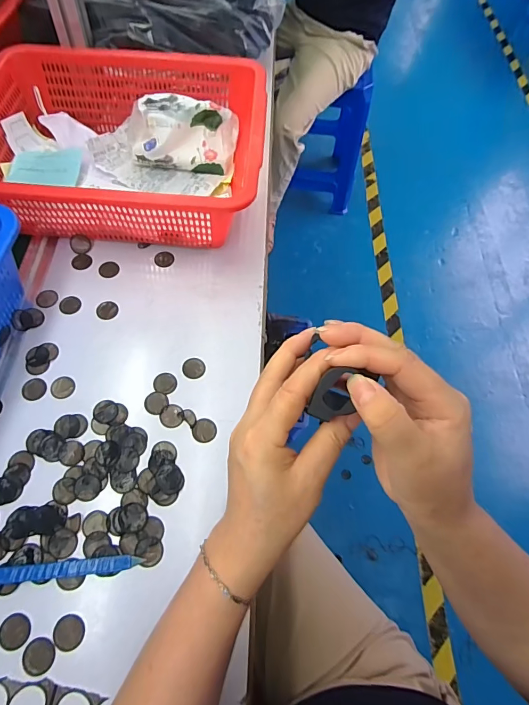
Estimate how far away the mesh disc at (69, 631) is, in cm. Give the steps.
Edge pixels: (69, 614), (69, 652)
True size ~ 3.5 cm
Apparent size = 652 - 614 = 38 px
Focal length ~ 390 px
Distance = focal length * true size / apparent size = 390 * 3.5 / 38 = 35.9 cm
